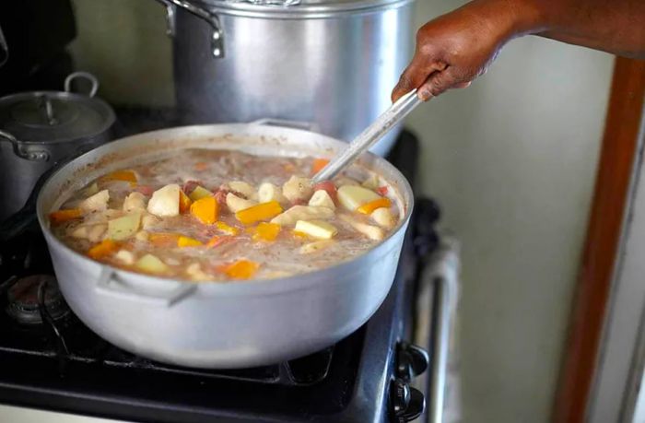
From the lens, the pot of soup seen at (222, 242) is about 4.2 ft away.
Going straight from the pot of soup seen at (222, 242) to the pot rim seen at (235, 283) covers 0.5 ft.
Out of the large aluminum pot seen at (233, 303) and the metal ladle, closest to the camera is the large aluminum pot.
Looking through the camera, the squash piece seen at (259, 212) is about 4.4 ft away.
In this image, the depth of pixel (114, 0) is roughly 5.8 ft.
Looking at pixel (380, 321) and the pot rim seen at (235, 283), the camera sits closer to the pot rim seen at (235, 283).
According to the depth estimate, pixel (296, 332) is 3.9 ft from the camera.
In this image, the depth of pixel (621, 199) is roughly 5.8 ft.
